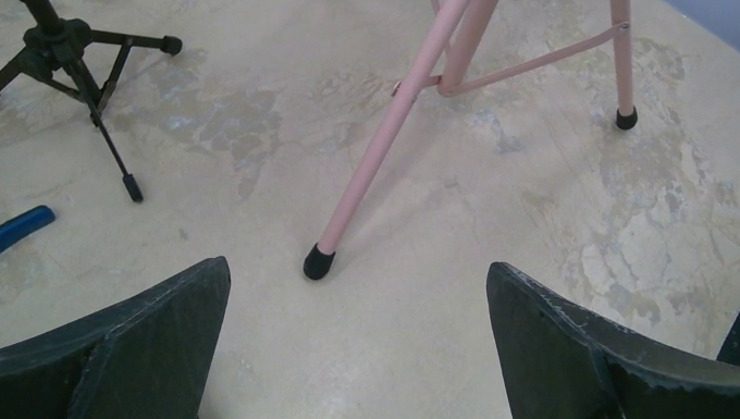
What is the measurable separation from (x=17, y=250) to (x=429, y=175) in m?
0.33

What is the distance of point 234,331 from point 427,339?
14.1cm

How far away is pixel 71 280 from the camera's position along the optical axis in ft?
1.12

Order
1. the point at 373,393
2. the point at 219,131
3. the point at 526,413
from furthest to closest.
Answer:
1. the point at 219,131
2. the point at 373,393
3. the point at 526,413

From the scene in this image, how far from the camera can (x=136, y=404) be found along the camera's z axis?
9.4 cm

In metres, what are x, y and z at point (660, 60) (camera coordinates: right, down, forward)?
(0.342, -0.175, 0.535)

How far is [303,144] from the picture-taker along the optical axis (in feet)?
1.38

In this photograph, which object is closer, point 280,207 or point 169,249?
point 169,249

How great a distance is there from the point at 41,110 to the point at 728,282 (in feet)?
2.04

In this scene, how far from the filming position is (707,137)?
19.25 inches

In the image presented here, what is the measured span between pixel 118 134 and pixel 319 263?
0.687ft

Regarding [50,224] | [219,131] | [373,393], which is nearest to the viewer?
[373,393]

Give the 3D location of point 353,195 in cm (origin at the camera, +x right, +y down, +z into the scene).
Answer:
(-1.2, -1.0, 32.8)

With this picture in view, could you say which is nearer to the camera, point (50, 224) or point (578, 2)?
point (50, 224)

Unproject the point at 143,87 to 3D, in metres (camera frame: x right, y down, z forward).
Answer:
(-0.206, -0.111, 0.424)

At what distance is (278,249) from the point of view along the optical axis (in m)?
0.37

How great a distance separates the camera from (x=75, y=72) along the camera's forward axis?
33.4cm

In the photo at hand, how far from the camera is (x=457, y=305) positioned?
0.37m

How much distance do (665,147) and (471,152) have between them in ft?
0.70

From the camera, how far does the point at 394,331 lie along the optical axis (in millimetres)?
356

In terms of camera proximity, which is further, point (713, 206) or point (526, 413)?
point (713, 206)

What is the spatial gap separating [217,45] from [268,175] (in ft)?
0.52

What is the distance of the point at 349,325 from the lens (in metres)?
0.35
